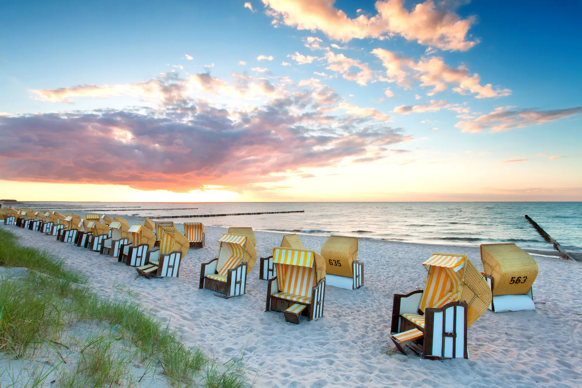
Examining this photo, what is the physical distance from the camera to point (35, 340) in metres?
2.71

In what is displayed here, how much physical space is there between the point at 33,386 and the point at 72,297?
278cm

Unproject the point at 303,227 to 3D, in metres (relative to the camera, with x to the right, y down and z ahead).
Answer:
(1.60, 4.27, 36.00)

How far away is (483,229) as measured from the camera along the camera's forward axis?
33.5m

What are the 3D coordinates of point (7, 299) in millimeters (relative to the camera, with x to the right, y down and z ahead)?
(-2890, 1077, 2879)

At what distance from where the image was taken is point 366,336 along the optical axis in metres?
5.28

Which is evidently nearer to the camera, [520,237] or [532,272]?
[532,272]

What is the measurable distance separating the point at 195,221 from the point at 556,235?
153ft

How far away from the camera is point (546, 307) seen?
6.90 metres

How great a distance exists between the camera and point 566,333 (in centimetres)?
558

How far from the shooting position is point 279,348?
15.6 ft

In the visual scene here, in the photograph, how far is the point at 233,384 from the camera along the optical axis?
3133mm

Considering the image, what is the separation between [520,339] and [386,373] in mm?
3244

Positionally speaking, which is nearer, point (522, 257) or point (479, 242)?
point (522, 257)

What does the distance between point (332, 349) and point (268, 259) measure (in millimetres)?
4619

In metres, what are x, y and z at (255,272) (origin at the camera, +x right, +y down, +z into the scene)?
(-1.27, 2.78, 9.97)

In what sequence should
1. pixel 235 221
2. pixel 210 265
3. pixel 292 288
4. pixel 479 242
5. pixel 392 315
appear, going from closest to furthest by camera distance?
pixel 392 315 → pixel 292 288 → pixel 210 265 → pixel 479 242 → pixel 235 221

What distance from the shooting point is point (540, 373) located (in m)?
4.24

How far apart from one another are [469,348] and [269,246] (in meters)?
11.8

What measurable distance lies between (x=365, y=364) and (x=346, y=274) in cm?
405

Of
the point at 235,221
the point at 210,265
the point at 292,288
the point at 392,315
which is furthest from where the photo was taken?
the point at 235,221

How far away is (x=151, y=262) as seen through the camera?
9180mm

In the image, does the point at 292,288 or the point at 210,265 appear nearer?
the point at 292,288
